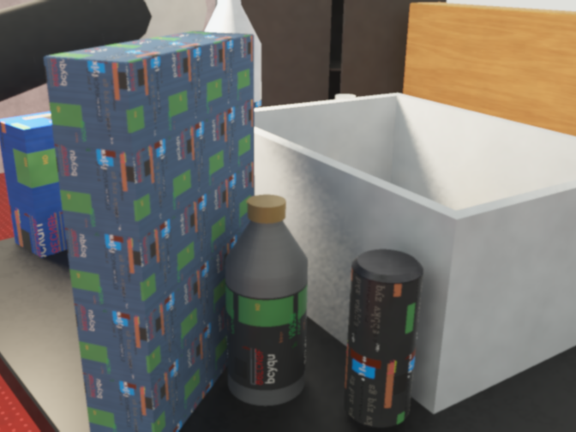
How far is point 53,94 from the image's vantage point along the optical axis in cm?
38.2

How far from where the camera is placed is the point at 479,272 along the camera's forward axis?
48.4 centimetres

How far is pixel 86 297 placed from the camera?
16.91 inches

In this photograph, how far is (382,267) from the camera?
456 millimetres

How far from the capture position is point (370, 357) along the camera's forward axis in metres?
0.468

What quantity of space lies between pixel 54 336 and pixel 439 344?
0.364 m

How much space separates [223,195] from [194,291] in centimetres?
8.1

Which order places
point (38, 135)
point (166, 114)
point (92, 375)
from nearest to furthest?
point (166, 114), point (92, 375), point (38, 135)

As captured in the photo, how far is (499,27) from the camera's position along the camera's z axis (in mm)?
2009

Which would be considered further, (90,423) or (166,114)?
(90,423)

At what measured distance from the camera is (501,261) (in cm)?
49.5

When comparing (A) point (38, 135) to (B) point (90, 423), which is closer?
(B) point (90, 423)

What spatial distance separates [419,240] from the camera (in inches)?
19.16

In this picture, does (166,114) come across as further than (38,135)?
No

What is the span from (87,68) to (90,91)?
13 millimetres

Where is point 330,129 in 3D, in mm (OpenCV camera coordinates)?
(57, -116, 852)

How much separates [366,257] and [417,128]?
447 mm

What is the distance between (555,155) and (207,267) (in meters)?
0.424

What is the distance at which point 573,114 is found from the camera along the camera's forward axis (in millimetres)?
1887

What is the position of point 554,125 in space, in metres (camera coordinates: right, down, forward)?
(0.826, -0.281, 1.941)

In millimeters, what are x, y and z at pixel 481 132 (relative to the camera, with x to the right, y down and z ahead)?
(240, -104, 779)

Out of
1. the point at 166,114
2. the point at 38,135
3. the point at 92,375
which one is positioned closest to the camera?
the point at 166,114

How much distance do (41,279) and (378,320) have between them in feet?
1.437
